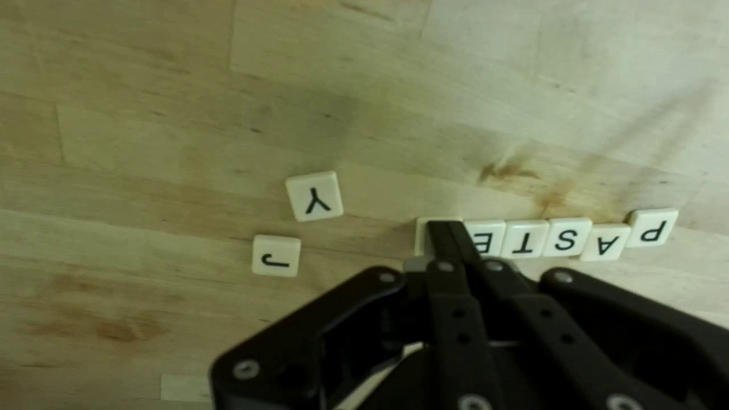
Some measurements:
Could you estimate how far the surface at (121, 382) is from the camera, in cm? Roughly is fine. roughly 21 centimeters
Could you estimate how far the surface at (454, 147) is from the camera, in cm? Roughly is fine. roughly 15 centimeters
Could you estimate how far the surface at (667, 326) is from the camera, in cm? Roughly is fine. roughly 10 centimeters
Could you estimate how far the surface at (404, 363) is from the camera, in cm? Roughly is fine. roughly 9 centimeters
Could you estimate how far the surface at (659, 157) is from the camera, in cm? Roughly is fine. roughly 16 centimeters
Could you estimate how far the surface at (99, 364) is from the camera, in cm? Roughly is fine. roughly 20 centimeters
